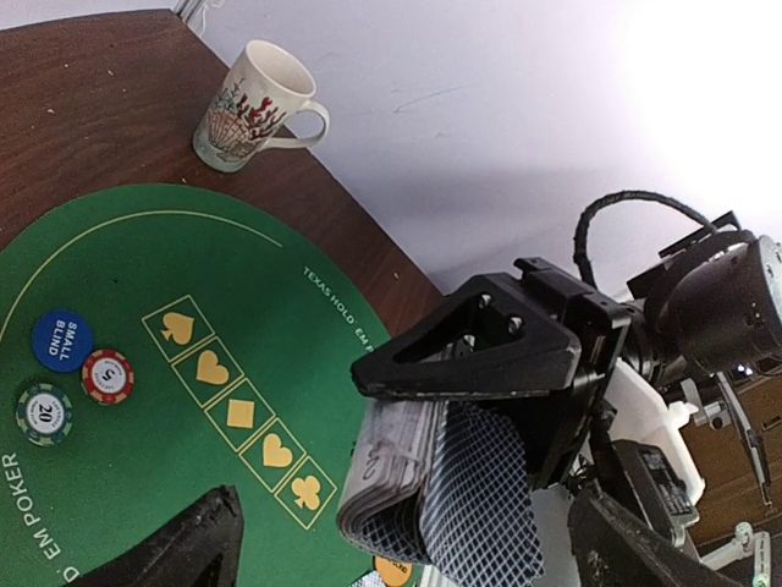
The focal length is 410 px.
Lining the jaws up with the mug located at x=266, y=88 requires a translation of 0.139m left and 0.132m up.
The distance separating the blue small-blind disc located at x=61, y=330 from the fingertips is 0.283m.
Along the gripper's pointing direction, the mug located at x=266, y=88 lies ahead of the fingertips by 0.341m.
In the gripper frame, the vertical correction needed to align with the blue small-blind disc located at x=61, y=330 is 0.025m down.
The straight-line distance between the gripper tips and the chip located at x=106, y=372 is 0.257m.
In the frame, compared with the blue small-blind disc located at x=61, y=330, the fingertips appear lower.
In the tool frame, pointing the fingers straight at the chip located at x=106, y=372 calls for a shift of 0.214m left and 0.057m down.
